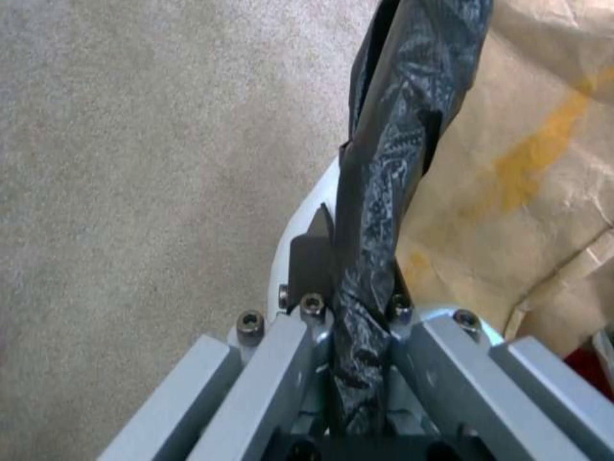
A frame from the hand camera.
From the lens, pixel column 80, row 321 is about 33 cm away.
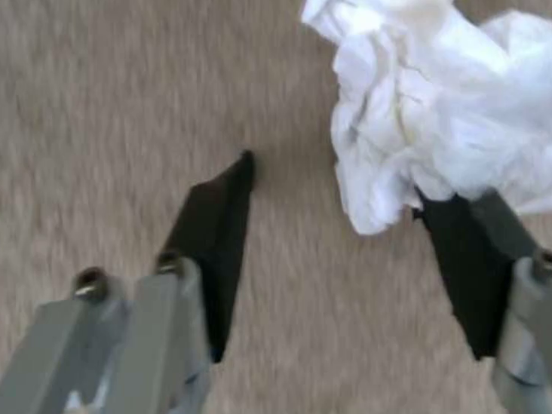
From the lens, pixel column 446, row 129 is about 10 cm away.
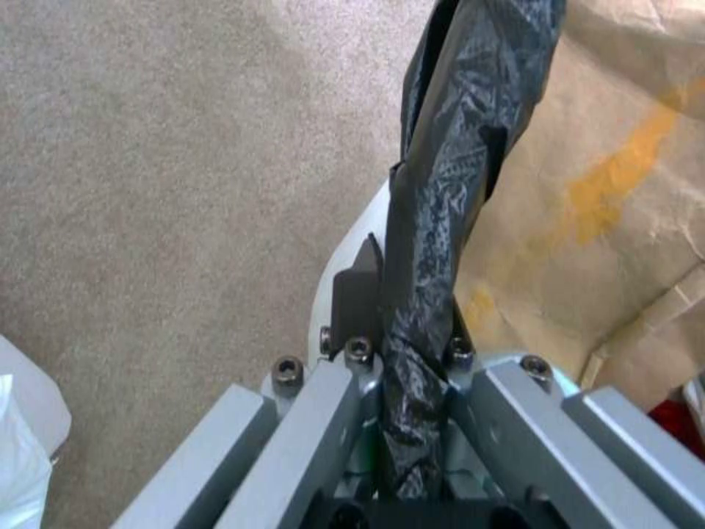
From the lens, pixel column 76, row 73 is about 38 cm away.
